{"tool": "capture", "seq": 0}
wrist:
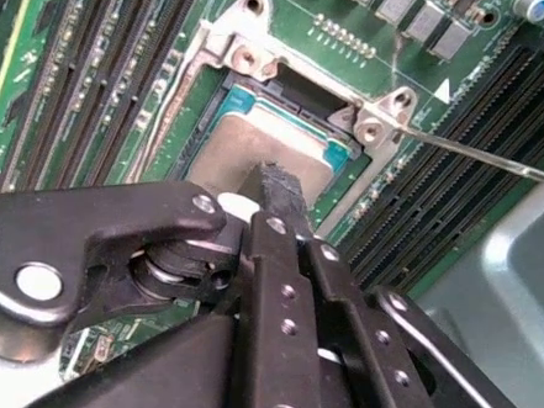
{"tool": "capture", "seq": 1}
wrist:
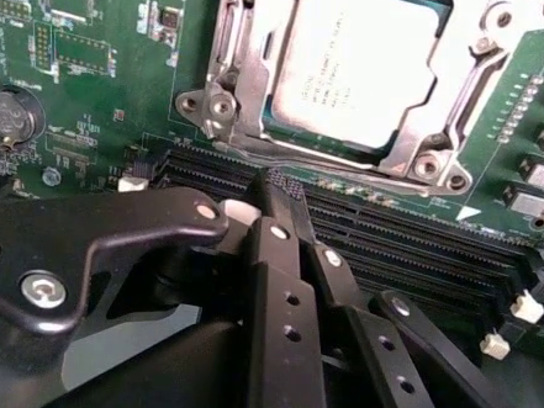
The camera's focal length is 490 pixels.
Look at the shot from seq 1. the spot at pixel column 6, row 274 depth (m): 0.068
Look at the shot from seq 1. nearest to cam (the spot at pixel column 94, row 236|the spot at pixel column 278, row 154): spot at pixel column 94, row 236
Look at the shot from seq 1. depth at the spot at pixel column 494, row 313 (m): 0.184
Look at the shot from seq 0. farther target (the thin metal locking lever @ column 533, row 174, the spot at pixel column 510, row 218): spot at pixel column 510, row 218
